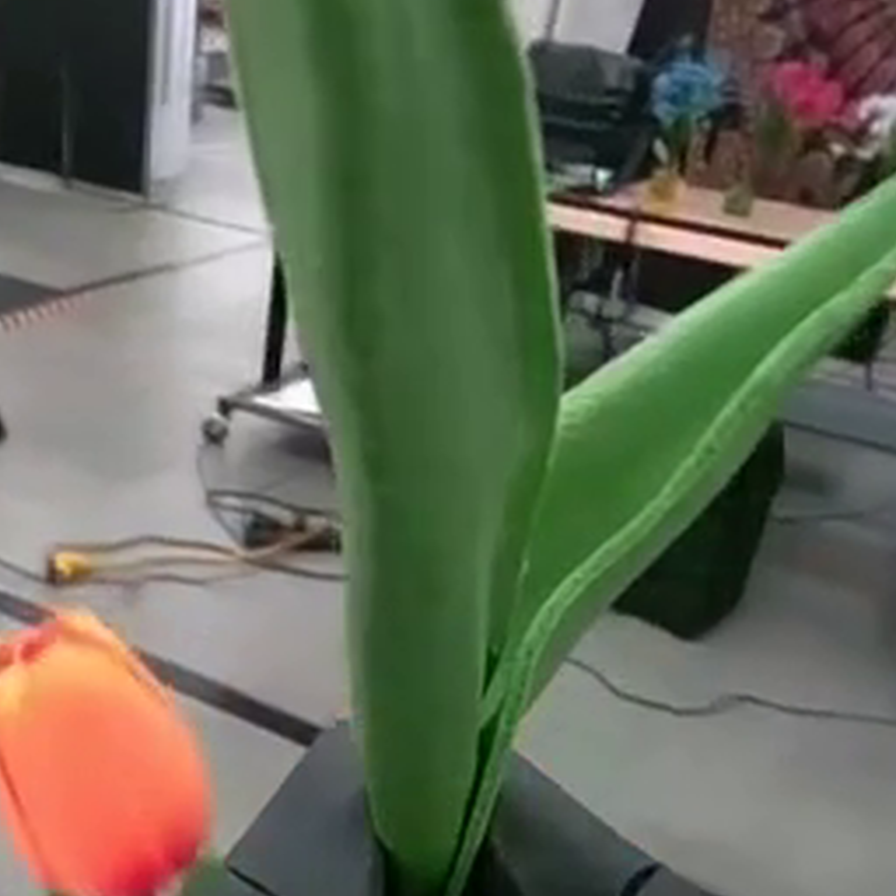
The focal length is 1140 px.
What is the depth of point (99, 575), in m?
2.793
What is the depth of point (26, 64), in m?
6.143
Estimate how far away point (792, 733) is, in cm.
236.5
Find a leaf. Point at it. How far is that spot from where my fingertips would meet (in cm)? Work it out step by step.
Where the fingertips would meet: at (400, 775), depth ≈ 10.9 cm
Leaf: at (369, 26), depth ≈ 6.8 cm
Forward = object depth − fingertip depth = 6.8 − 10.9 = -4.1 cm
Right of the fingertips ≈ -0.6 cm
Down from the fingertips ≈ -5.2 cm
Distance = √(forward² + right² + down²) = √((-4.1)² + (-0.6)² + (-5.2)²) = 6.6 cm
